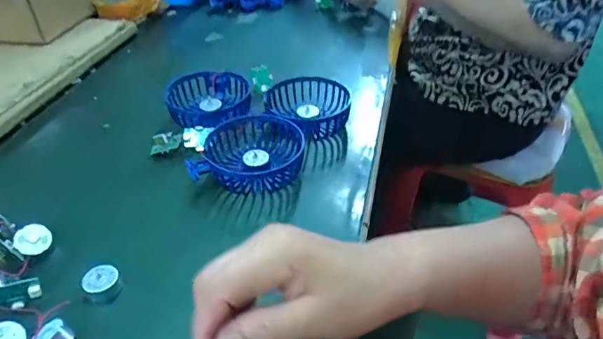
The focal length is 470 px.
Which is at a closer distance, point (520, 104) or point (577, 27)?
point (577, 27)

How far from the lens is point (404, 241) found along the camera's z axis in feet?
1.016

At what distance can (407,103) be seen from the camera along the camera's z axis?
81.7cm

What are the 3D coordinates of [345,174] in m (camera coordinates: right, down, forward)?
(0.044, 0.005, 0.471)

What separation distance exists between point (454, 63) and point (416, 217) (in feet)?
1.831

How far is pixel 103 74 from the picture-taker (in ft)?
1.901

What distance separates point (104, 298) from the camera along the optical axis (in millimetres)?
330

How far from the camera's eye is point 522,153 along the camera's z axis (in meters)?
0.854

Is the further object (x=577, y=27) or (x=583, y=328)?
(x=577, y=27)

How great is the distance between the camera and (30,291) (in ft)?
1.037

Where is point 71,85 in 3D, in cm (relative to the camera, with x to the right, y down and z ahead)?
(-27.2, -9.9, 55.6)

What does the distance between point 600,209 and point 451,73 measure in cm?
48.4

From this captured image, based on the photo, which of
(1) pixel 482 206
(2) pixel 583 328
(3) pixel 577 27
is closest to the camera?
(2) pixel 583 328

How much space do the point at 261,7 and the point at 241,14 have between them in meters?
0.035

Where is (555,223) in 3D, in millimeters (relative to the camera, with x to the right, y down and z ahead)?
(185, 39, 342)

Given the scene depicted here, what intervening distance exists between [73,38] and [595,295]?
64.0cm

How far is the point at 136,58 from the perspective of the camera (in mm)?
637

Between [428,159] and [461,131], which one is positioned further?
[428,159]

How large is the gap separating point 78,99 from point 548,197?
19.14 inches

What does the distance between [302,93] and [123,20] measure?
1.040ft

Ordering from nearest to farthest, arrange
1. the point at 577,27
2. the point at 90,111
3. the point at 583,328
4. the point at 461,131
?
the point at 583,328, the point at 90,111, the point at 577,27, the point at 461,131

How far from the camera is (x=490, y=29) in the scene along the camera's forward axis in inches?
24.55

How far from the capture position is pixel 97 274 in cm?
32.8
